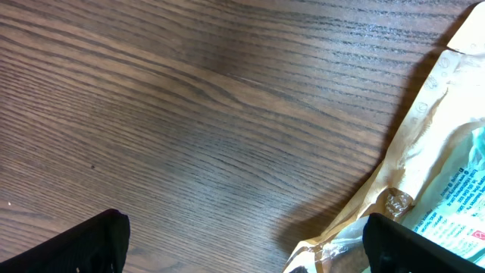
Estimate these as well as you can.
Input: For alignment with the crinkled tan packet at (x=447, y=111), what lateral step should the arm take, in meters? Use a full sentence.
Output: Compared with the fingertips, the crinkled tan packet at (x=447, y=111) sits off to the side by 0.116 meters right.
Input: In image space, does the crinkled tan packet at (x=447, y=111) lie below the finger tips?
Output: No.
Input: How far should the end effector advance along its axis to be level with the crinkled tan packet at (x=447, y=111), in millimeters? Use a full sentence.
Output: Ignoring sideways offset, the crinkled tan packet at (x=447, y=111) is ahead of the fingertips along the gripper's axis by 59 millimeters.
